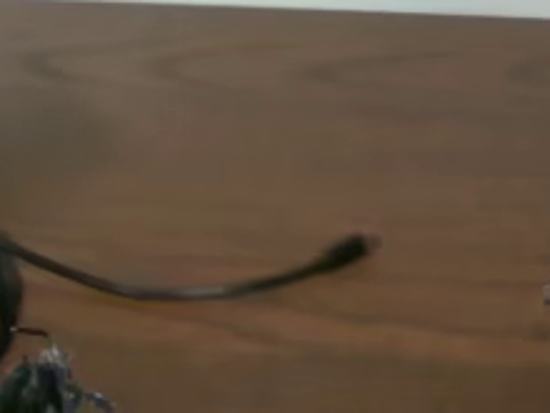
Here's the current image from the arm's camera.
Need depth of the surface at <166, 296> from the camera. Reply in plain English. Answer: 36.7 centimeters from the camera.
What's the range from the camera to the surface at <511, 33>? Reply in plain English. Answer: 54.6 centimeters.
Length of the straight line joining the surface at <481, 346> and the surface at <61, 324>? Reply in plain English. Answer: The distance is about 17.1 centimeters.
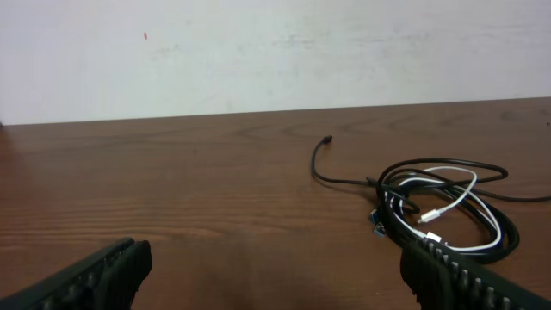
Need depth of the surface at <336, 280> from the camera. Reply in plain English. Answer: 26.7 centimeters from the camera.
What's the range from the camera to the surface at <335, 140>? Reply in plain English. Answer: 49.4 centimeters.
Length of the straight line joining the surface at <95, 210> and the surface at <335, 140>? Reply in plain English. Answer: The distance is about 37.7 centimeters.
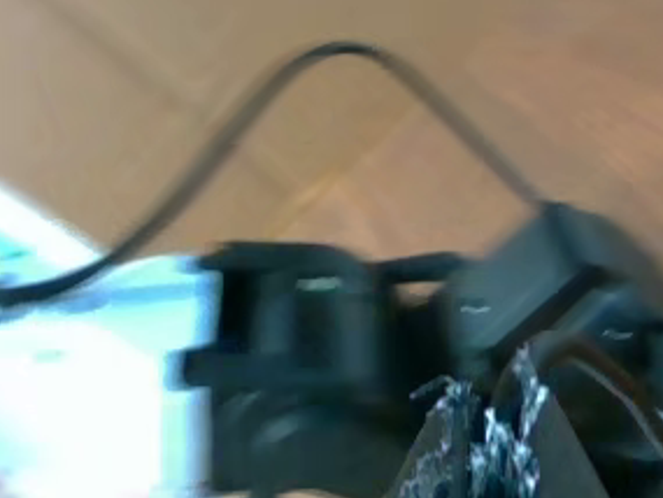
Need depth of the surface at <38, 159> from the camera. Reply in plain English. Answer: 86.4 centimeters from the camera.
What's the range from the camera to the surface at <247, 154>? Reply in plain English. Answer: 90.2 centimeters.
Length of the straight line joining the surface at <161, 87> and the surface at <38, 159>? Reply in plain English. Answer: The distance is about 14.9 centimeters.
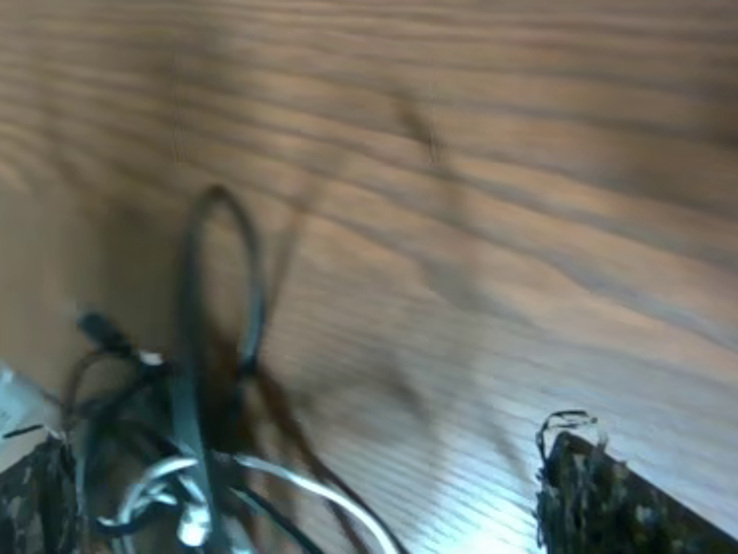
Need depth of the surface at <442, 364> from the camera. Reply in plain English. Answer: 20.9 centimeters from the camera.
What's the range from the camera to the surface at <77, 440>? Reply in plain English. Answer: 29.7 centimeters.
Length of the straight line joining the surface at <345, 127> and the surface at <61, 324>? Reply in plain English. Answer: The distance is about 18.6 centimeters.
